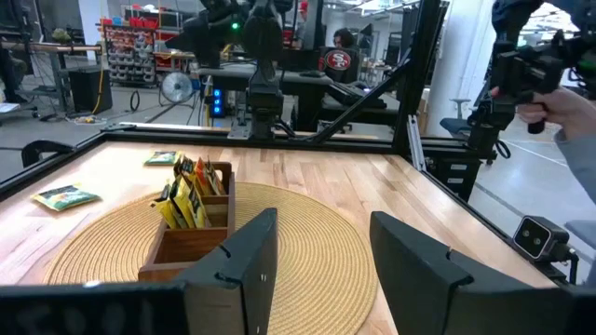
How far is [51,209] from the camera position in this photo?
1.232ft

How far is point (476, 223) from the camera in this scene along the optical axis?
438 millimetres

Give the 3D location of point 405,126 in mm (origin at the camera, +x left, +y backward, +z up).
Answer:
(-251, -720, 106)

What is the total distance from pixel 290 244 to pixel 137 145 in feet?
1.328

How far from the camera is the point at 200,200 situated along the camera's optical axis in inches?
12.46

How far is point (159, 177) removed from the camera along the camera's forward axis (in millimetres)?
484

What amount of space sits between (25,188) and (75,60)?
12.646ft

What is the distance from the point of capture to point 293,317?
0.868 ft

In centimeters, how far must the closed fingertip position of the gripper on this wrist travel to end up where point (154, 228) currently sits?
31.7

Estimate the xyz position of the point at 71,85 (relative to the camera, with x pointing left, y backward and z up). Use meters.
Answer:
(2.390, -3.108, 0.888)

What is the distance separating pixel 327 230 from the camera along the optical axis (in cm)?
39.0

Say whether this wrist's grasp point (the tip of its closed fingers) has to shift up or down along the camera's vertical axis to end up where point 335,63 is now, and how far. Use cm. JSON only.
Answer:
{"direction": "up", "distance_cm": 45.1}

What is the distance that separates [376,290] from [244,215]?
193 millimetres

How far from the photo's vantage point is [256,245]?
7.6cm

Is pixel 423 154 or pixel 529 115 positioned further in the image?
pixel 423 154

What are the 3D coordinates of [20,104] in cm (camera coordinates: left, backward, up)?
(281.3, -300.3, 66.0)

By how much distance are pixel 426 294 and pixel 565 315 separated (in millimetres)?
34

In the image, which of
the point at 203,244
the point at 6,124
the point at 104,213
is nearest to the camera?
the point at 203,244

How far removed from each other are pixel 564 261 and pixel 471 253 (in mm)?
94

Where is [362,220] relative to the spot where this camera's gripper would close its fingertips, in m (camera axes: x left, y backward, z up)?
(-0.078, -0.319, -0.052)

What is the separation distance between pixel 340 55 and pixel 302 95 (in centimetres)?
31.1

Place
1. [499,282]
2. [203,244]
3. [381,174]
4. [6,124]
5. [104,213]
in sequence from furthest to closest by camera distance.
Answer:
[6,124] → [381,174] → [104,213] → [203,244] → [499,282]

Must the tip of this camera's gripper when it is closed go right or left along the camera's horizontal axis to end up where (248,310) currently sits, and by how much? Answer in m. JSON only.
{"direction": "left", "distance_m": 0.022}

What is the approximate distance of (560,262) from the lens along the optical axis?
0.343 metres

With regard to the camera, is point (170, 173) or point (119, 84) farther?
point (119, 84)

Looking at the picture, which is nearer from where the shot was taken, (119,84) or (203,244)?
(203,244)

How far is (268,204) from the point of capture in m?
0.437
